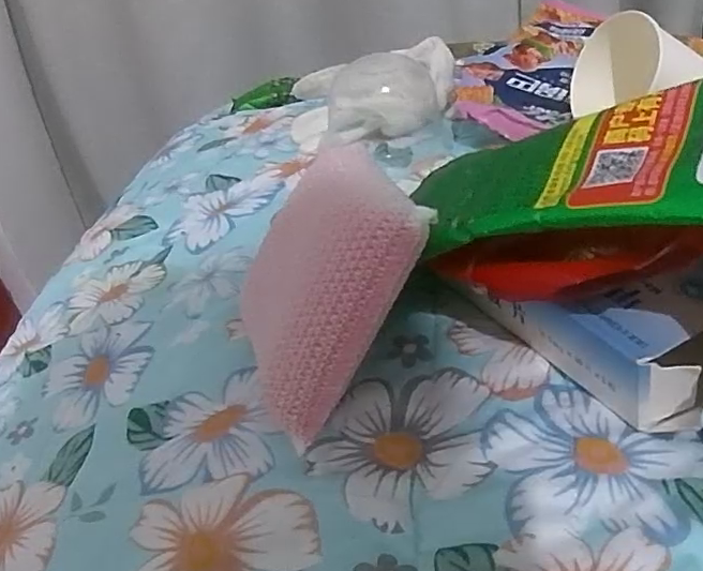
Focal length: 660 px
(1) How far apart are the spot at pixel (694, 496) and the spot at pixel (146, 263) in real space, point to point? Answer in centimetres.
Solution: 32.9
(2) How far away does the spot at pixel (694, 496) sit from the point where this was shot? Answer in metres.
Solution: 0.177
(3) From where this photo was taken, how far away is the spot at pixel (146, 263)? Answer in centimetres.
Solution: 39.4
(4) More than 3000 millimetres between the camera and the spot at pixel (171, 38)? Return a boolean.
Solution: false
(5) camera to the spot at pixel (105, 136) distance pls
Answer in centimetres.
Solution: 138.3
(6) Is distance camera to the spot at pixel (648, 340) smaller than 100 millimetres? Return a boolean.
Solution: false
